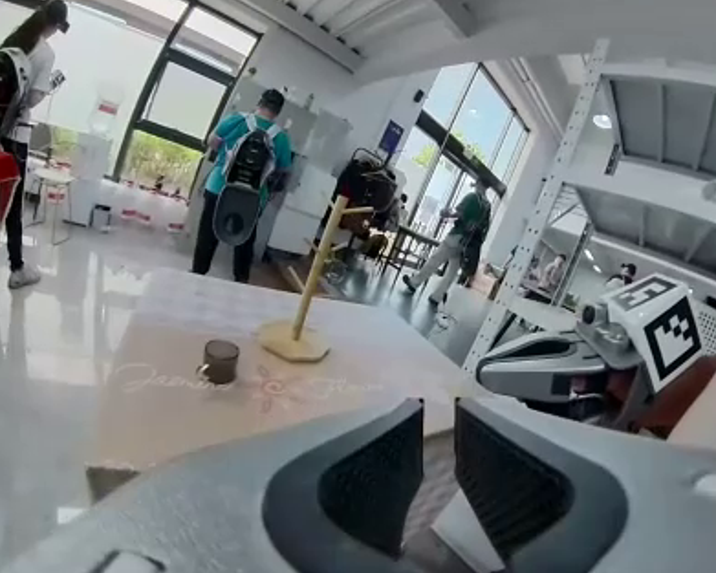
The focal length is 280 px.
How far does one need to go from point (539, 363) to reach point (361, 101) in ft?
13.23

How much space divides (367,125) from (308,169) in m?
1.16

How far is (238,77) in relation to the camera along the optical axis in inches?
109.83

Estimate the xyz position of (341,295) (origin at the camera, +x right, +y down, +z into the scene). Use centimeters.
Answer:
(-15.9, 8.7, 271.7)

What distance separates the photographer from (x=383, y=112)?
351.2 cm

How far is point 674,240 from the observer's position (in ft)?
1.76

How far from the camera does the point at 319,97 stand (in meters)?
3.09

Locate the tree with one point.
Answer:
(306, 282)

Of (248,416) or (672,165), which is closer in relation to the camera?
(248,416)

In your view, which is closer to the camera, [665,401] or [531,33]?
[665,401]

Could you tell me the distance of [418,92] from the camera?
356.8 centimetres

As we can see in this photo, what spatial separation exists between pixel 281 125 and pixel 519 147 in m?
5.24

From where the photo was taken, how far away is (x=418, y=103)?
3.65 m

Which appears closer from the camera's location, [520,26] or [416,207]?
[520,26]

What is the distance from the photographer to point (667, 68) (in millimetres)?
333

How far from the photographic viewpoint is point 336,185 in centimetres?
348.1

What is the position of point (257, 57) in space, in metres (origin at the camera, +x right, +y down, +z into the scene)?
(-1.298, -2.475, 2.612)

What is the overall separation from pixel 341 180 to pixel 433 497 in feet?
11.55
